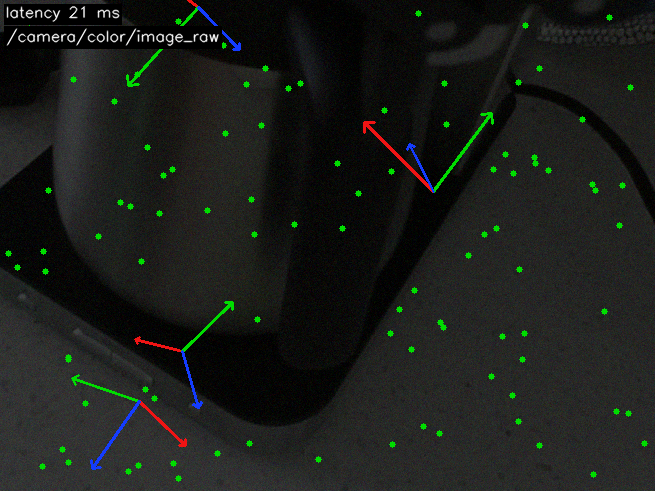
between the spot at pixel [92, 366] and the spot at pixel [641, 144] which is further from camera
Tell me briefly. the spot at pixel [641, 144]
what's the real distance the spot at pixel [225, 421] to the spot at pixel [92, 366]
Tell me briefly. It's about 7.2 centimetres.
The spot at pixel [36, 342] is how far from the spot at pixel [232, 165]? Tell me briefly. Somewhere around 15.1 centimetres.
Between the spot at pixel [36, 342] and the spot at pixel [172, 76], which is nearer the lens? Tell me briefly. The spot at pixel [172, 76], it seems.
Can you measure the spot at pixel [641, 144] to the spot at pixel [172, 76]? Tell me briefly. I'd say 35.6 centimetres.
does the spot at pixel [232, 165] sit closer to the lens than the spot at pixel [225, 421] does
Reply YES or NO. YES
